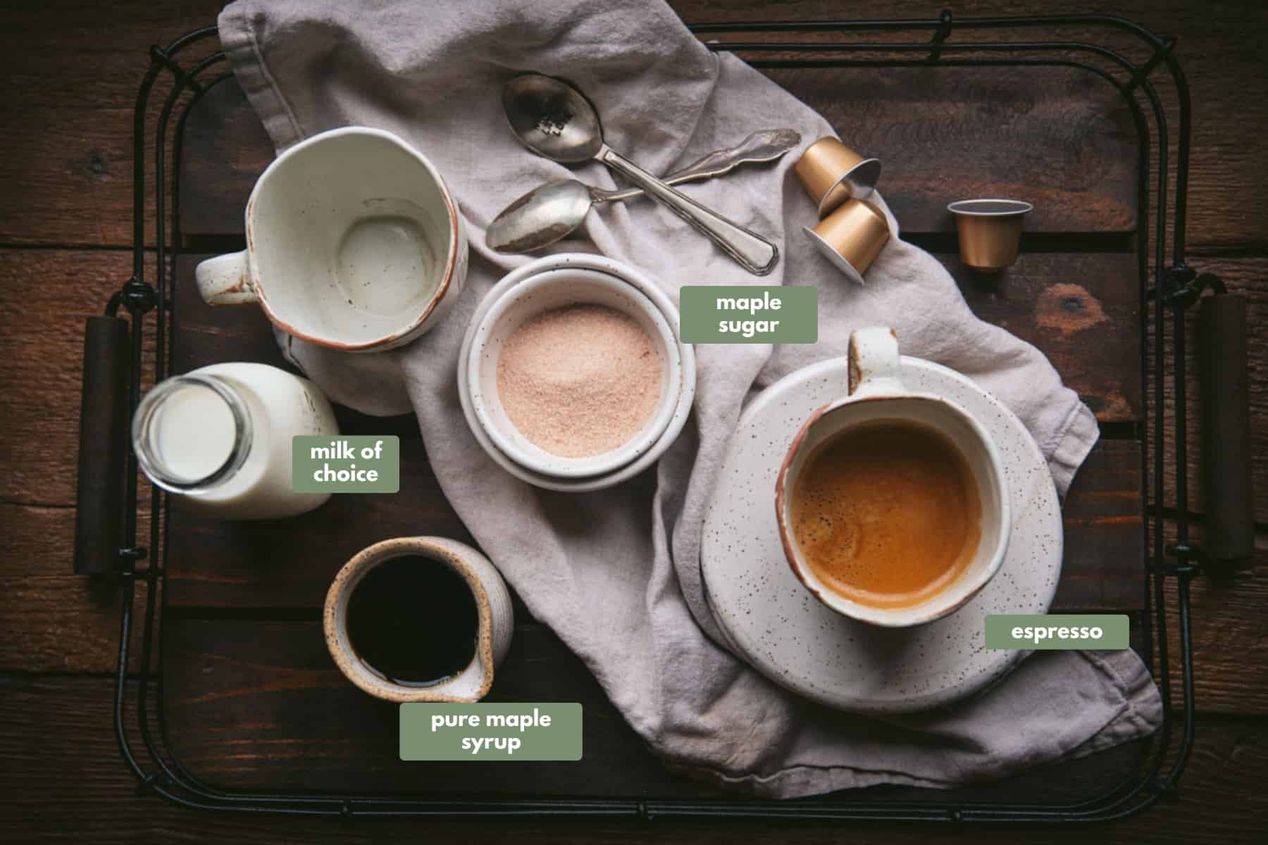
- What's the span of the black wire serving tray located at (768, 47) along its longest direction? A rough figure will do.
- Roughly 50 cm.
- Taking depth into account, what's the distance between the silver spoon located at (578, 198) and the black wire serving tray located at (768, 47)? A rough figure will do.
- Roughly 11 cm.
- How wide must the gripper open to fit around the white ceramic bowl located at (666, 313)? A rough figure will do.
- Roughly 10 cm.
